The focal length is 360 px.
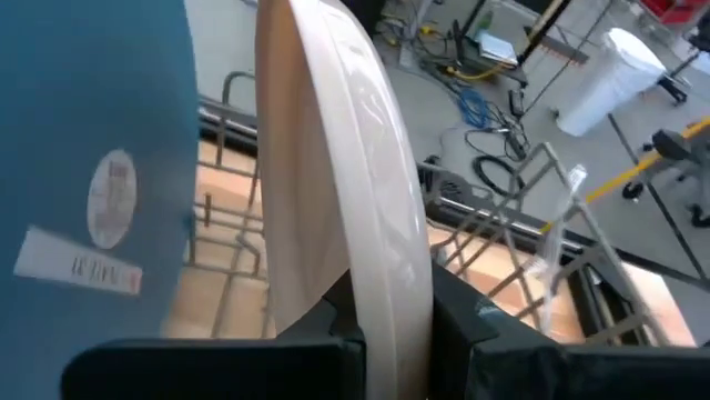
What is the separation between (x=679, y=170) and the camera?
2.59 metres

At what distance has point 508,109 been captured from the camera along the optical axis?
94.92 inches

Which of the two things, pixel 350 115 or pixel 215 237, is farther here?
pixel 215 237

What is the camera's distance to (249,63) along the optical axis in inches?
71.04

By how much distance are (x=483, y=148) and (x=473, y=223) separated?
174.5 centimetres

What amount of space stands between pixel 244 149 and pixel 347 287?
1.114 feet

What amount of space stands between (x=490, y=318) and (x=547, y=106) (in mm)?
3045

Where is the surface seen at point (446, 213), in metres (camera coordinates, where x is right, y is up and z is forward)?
(0.105, -0.014, 0.419)

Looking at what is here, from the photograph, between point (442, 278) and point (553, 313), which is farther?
point (553, 313)

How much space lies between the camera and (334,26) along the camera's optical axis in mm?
82

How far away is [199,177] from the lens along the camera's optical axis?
35.1 cm

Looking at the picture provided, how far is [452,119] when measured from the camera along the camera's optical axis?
211.3 cm

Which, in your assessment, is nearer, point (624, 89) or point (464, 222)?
point (464, 222)

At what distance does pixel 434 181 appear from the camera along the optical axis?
41.9cm

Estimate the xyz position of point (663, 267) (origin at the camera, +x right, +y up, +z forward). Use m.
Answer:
(1.641, -0.348, 1.898)

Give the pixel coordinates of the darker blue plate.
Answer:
(100,167)

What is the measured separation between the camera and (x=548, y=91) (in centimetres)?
277.6

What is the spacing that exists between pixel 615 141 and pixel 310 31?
10.768ft
